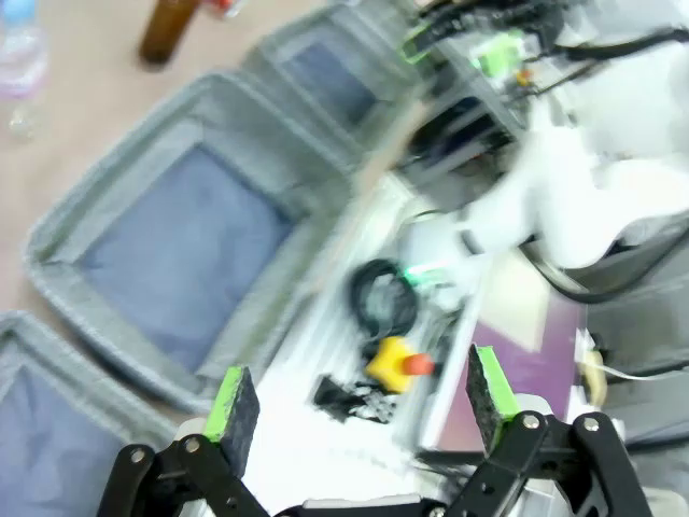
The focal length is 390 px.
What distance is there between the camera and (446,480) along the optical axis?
70.0cm

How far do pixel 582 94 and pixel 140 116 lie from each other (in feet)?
9.426

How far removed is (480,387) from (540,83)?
2.504 metres

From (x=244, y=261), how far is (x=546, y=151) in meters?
0.553

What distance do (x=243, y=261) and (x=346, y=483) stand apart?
42.1 cm

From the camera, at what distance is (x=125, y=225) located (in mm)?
358

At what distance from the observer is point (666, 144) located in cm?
215.7

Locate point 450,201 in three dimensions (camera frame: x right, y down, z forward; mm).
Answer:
(567, -335, 2019)

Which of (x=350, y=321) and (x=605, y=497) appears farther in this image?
(x=350, y=321)

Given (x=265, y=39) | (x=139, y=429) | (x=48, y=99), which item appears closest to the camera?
(x=139, y=429)

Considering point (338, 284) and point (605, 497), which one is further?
point (338, 284)

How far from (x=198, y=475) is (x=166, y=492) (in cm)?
1.7

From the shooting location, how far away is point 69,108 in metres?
0.346

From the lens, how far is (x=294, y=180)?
0.470m

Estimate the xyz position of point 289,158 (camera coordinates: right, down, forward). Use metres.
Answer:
(-0.066, -0.126, 0.451)

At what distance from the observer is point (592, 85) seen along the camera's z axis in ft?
7.067

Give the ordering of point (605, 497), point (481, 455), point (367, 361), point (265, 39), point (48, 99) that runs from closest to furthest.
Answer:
1. point (605, 497)
2. point (48, 99)
3. point (265, 39)
4. point (481, 455)
5. point (367, 361)

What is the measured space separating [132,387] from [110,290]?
96 millimetres

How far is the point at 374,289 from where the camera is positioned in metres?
0.734

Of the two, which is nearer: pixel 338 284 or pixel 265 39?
pixel 265 39

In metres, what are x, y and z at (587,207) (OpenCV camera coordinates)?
(0.371, -0.087, 0.513)

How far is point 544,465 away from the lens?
0.307 feet

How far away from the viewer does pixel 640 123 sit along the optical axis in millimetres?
2163
